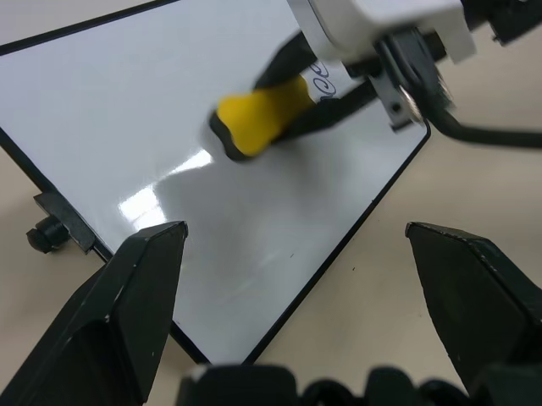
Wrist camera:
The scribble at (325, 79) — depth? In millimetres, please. About 259 mm.
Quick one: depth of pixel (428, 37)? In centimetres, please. Approximately 13.3 cm.
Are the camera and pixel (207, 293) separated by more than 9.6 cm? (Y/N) Y
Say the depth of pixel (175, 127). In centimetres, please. It's roughly 18.6 cm from the lens.
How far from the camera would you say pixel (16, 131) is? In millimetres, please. Roughly 147 mm from the viewpoint.
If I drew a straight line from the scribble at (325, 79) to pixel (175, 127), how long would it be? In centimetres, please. I'd say 13.1 cm.
